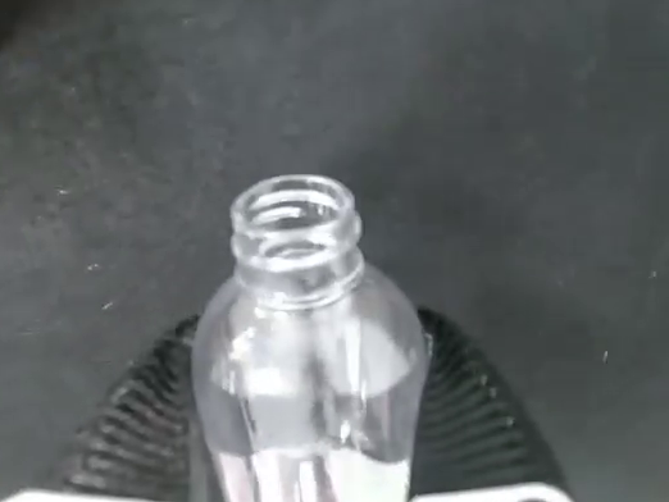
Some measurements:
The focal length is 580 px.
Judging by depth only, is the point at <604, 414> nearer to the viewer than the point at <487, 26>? no
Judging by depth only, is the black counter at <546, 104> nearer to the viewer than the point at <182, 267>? yes
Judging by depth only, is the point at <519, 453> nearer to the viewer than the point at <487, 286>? yes
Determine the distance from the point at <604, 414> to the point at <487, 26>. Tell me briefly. The distance is about 0.114 metres.
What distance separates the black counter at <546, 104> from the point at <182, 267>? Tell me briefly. 0.096 metres or so.
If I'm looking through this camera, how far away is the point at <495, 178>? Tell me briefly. It's about 0.137 metres away.
